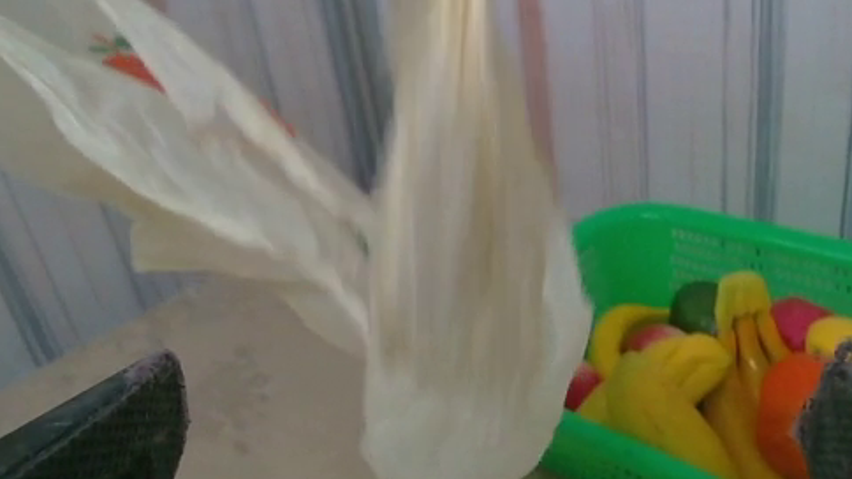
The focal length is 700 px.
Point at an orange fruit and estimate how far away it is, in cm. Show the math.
Location: (791, 381)
Endpoints: (781, 475), (795, 353)
Apparent size = √((795 − 781)² + (475 − 353)²) = 123 px
True size ≈ 6.9 cm
Distance from the camera = focal length × true size / apparent size = 700 × 6.9 / 123 = 39.3 cm
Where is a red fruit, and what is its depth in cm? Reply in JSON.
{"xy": [796, 314], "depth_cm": 49.5}
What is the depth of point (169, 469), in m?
0.092
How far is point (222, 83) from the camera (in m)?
0.263
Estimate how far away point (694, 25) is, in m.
0.647
